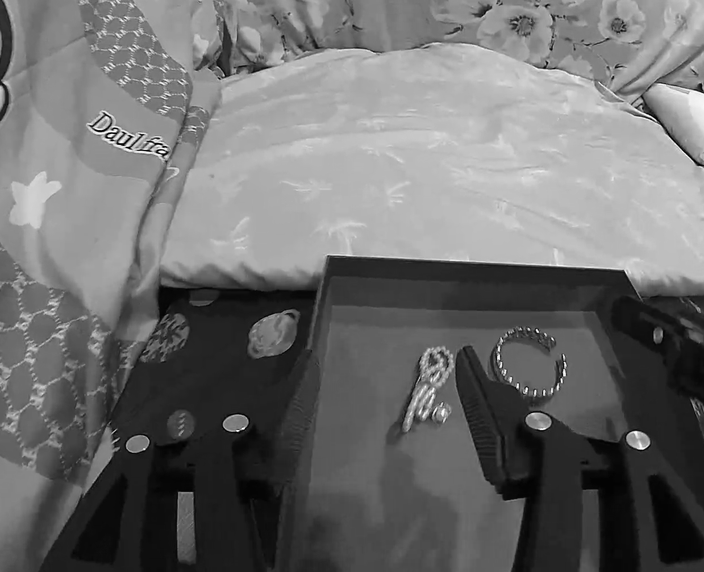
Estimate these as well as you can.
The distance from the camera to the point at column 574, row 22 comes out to 23.6 in.
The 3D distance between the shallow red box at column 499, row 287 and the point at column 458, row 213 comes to 3.5 in.
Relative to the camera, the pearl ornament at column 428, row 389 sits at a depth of 8.0 in.
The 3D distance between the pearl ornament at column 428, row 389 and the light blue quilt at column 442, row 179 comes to 8.8 in.
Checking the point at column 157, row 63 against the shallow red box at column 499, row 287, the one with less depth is the shallow red box at column 499, row 287.
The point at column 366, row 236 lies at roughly 10.8 in from the camera.
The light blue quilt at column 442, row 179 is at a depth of 13.3 in.
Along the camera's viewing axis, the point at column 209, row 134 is 16.6 in out.
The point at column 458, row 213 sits 11.7 in from the camera.
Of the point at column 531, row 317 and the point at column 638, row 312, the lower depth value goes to the point at column 638, row 312.
